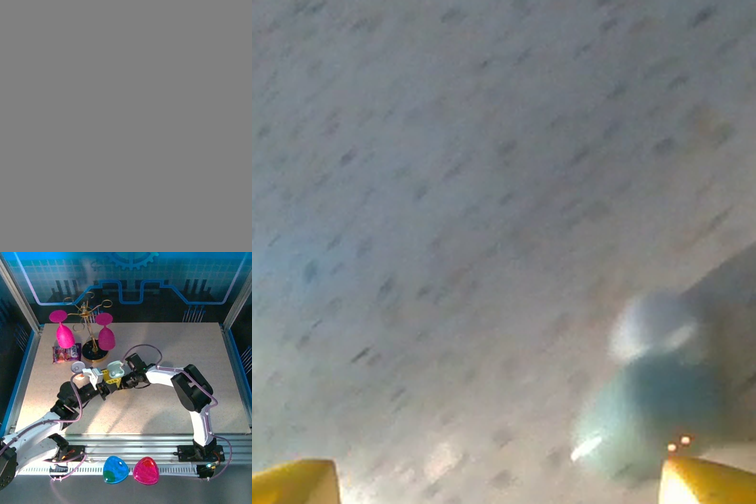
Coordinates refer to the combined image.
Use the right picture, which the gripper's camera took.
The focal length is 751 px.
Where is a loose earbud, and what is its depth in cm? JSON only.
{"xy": [642, 405], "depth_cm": 11.3}
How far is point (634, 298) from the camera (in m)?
0.113
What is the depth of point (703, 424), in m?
0.106
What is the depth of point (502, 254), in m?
0.131
